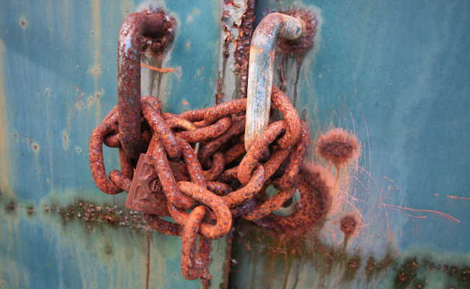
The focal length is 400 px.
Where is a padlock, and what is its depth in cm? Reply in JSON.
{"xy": [146, 189], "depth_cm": 25.4}
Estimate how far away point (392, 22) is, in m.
0.27
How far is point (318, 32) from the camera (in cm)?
27.5
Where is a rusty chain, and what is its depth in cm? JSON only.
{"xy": [208, 172], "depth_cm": 26.6}
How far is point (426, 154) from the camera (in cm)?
28.3
